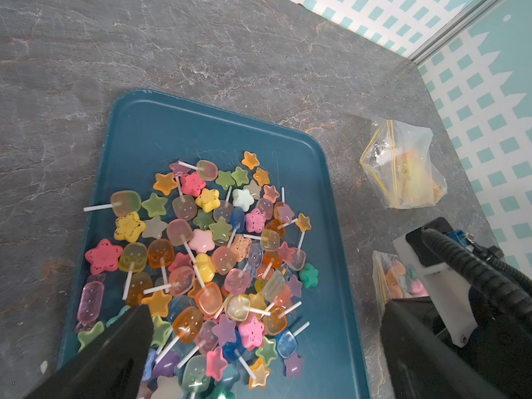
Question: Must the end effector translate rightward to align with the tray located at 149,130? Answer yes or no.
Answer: no

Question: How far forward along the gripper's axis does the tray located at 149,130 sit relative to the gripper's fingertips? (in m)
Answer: 0.186 metres

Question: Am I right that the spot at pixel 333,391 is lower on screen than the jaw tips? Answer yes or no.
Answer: yes

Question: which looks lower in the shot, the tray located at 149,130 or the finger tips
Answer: the finger tips

